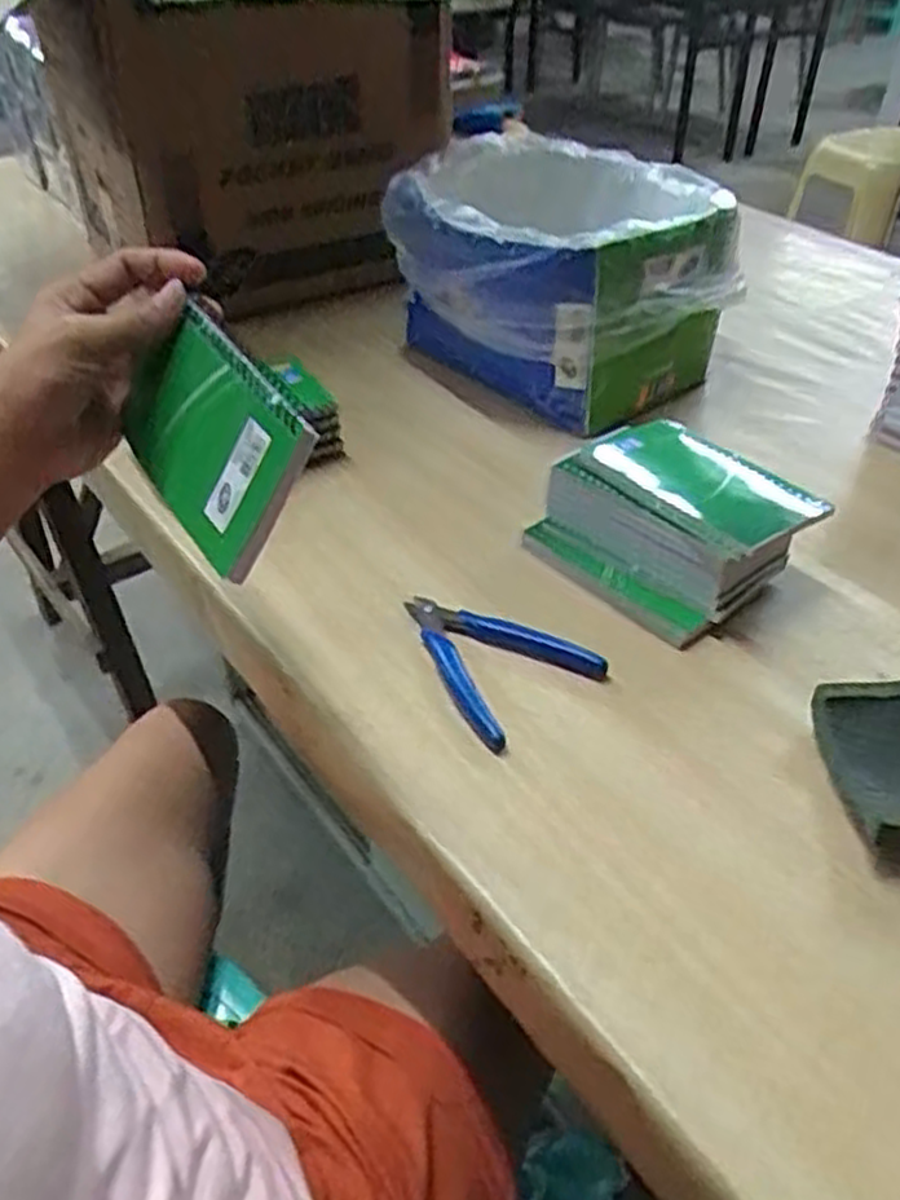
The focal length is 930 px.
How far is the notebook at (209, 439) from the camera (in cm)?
42.8
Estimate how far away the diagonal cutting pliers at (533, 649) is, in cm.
51.5
